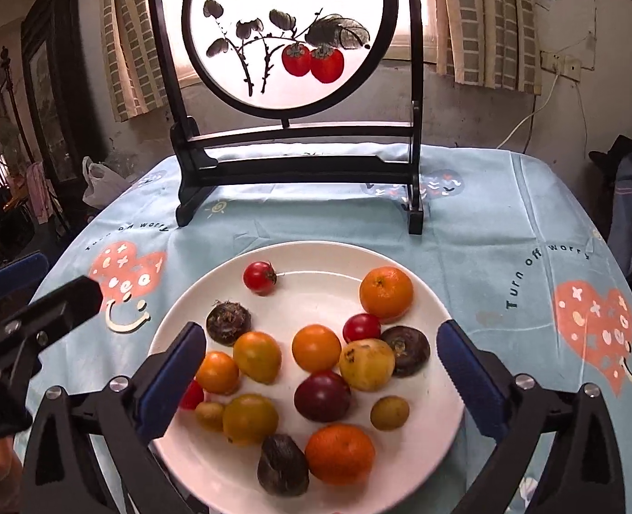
Of the two, the spot at pixel <399, 398> and the spot at pixel <199, 346>, the one nearest the camera is the spot at pixel <199, 346>.
Relative to the camera, the spot at pixel <293, 17> is deeper than the spot at pixel <426, 381> by 4.1 cm.
Relative to the camera, the spot at pixel <277, 58> sits at a depth of 27.7 cm.
Along the camera's viewing axis, the spot at pixel <321, 273> is 27.7 cm out.
In camera coordinates, the spot at pixel <463, 184> has a depth of 38.5 cm.
The distance separating the spot at pixel <199, 346> and the spot at pixel <463, 184> is roughly 42.3 cm.
